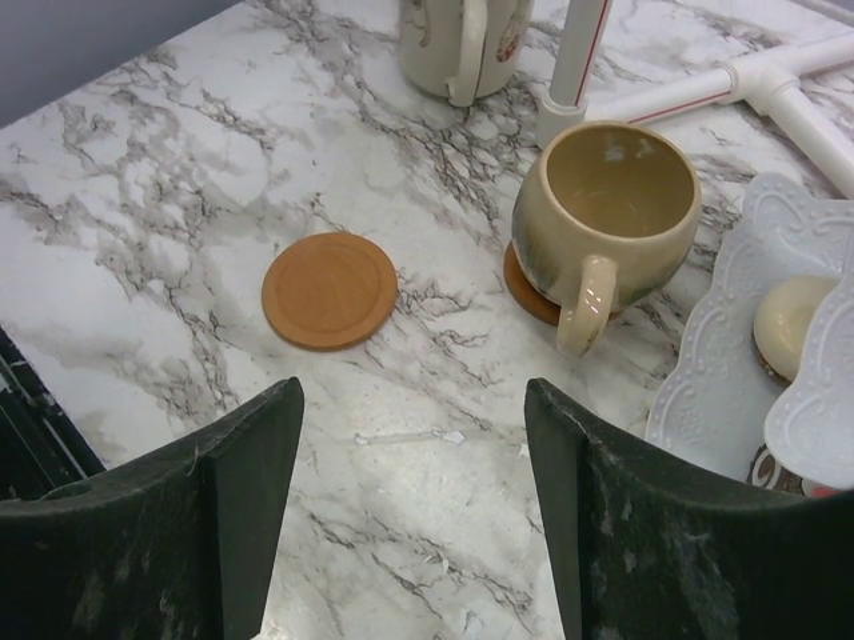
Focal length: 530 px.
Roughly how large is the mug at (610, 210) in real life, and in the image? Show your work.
Actual span ~ 10.7 cm
Opposite edges: (529, 280), (679, 151)
Apparent span = sqrt((679 - 529)**2 + (280 - 151)**2) = 198 px
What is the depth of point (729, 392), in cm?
30.6
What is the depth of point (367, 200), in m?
0.39
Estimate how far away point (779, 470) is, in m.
0.26
